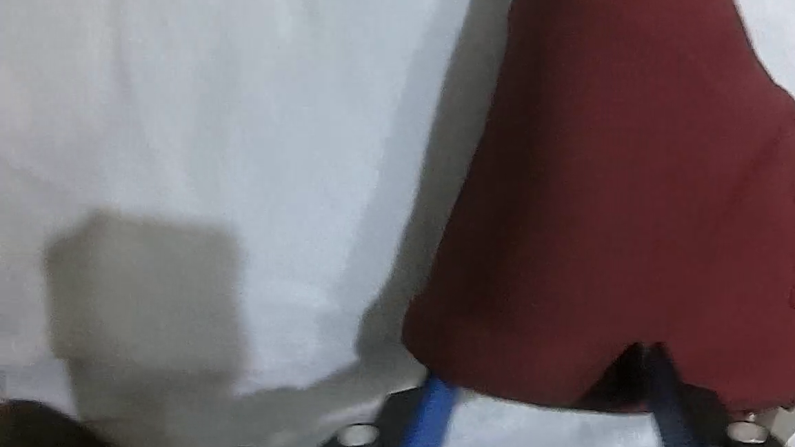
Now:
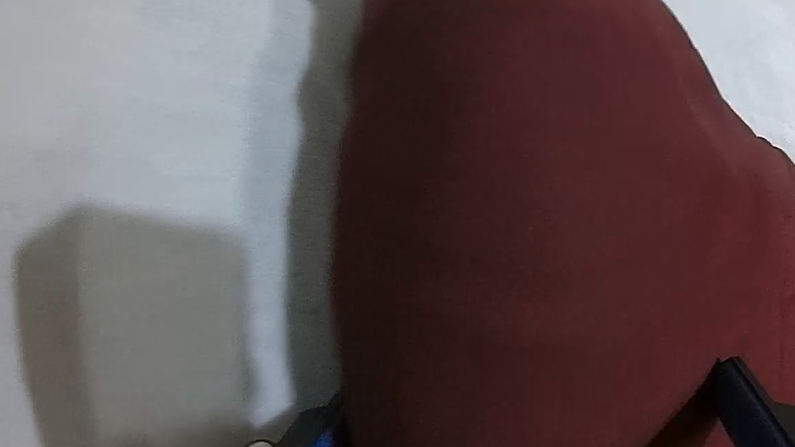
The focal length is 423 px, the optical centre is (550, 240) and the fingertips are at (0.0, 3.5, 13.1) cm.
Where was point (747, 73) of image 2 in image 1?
[781, 70]
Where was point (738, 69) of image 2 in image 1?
[769, 61]
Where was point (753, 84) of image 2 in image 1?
[786, 80]
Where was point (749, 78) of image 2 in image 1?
[783, 74]
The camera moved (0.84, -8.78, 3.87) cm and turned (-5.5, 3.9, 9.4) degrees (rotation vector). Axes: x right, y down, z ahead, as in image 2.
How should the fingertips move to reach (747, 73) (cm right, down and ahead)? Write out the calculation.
Match in image 1: (781, 70)
Lens distortion: too large to triangulate
Depth: about 25.6 cm
Right of the camera: about 13.7 cm
Down from the camera: about -11.6 cm
From the fingertips = (right, down, depth) - fingertips = (13.7, -11.6, 25.6) - (0.0, 3.5, 13.1) = (13.7, -15.1, 12.5) cm
Would the fingertips close on that exact spot? no
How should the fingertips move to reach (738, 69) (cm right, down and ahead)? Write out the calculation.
Match in image 1: (769, 61)
Lens distortion: too large to triangulate
Depth: about 24.9 cm
Right of the camera: about 12.7 cm
Down from the camera: about -11.6 cm
From the fingertips = (right, down, depth) - fingertips = (12.7, -11.6, 24.9) - (0.0, 3.5, 13.1) = (12.7, -15.1, 11.8) cm
Would the fingertips close on that exact spot? no
